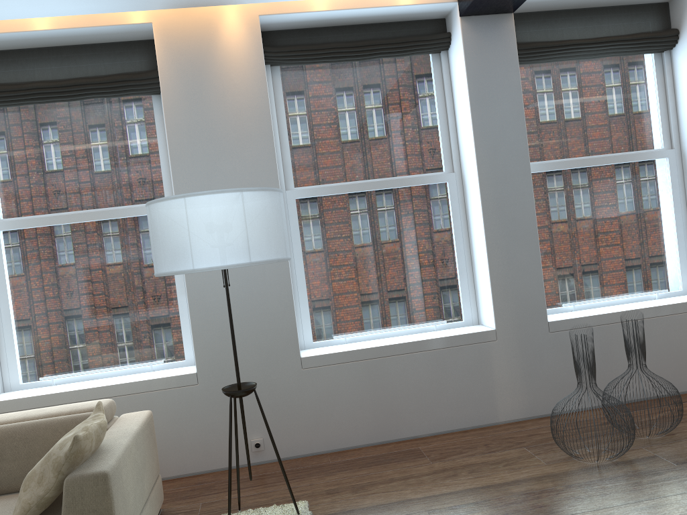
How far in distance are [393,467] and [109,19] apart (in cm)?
339

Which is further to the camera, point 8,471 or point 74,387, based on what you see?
point 74,387

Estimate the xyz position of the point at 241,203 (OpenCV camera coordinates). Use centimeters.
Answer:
(-48, -25, 279)

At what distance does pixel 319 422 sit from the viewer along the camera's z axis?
13.3ft

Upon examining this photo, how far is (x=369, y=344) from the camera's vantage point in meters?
4.24

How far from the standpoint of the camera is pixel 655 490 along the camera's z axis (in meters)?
2.97

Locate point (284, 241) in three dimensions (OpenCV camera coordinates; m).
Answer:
(-0.30, -0.08, 3.01)

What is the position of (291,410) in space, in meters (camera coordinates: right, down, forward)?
(-0.35, 1.04, 4.04)

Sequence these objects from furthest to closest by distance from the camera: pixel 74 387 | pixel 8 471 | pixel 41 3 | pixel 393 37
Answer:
1. pixel 393 37
2. pixel 74 387
3. pixel 41 3
4. pixel 8 471

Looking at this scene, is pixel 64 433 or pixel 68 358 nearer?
pixel 64 433

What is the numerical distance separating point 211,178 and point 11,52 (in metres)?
1.64

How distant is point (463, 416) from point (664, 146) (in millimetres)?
2719

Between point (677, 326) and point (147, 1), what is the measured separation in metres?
4.28

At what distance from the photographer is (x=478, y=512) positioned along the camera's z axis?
2961 mm

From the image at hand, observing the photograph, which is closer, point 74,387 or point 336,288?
point 74,387

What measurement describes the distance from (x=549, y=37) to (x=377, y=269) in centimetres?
222

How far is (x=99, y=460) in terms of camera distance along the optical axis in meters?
2.63

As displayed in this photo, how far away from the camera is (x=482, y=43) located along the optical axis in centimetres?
420

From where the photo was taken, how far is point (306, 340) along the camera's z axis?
172 inches

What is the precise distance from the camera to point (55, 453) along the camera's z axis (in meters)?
2.57

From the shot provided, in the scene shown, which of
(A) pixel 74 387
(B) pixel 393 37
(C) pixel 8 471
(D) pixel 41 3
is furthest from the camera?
(B) pixel 393 37

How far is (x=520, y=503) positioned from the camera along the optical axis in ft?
9.86

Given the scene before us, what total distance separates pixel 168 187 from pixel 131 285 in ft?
2.44
